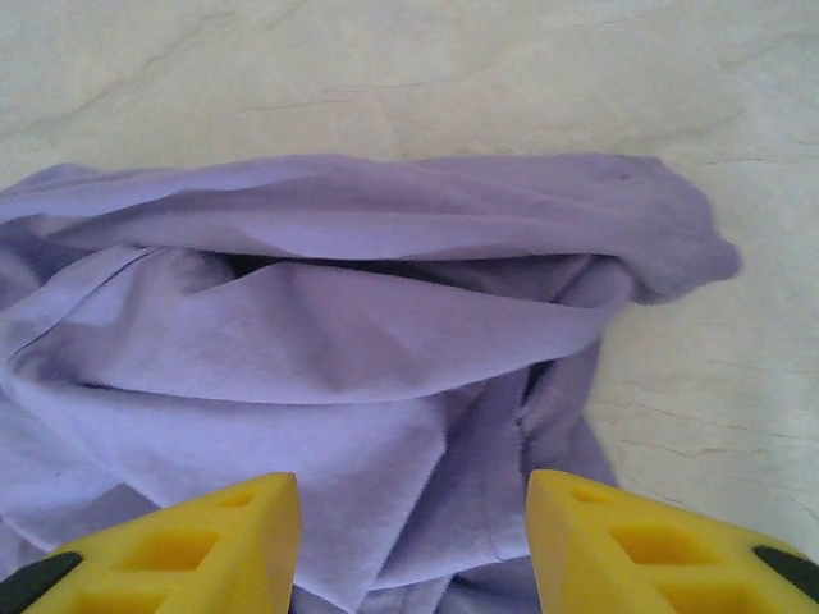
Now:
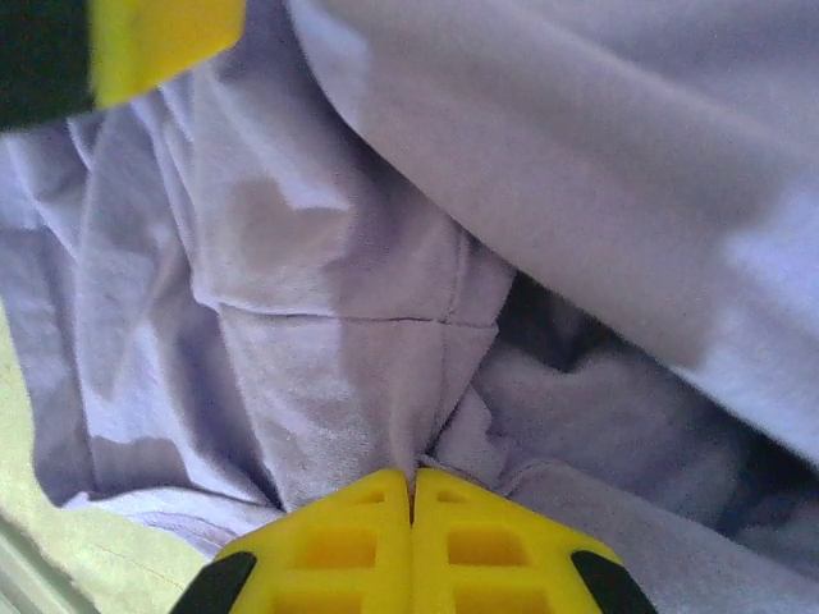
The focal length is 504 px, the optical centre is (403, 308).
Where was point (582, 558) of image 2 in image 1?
on the gripper
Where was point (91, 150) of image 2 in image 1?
out of view
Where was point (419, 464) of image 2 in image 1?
moved
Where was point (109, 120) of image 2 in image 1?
out of view
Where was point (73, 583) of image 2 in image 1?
out of view
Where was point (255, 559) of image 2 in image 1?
on the gripper
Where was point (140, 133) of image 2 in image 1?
out of view
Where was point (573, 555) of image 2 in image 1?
on the gripper
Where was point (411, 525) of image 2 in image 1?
on the gripper
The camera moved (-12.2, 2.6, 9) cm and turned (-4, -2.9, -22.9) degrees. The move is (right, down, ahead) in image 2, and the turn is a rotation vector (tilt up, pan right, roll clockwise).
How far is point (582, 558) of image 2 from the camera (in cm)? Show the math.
In image 1: it moves with the camera, so can't triangulate
Depth ≈ 6.2 cm
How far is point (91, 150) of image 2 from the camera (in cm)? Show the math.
In image 1: out of view, so can't triangulate
Depth ≈ 18.4 cm
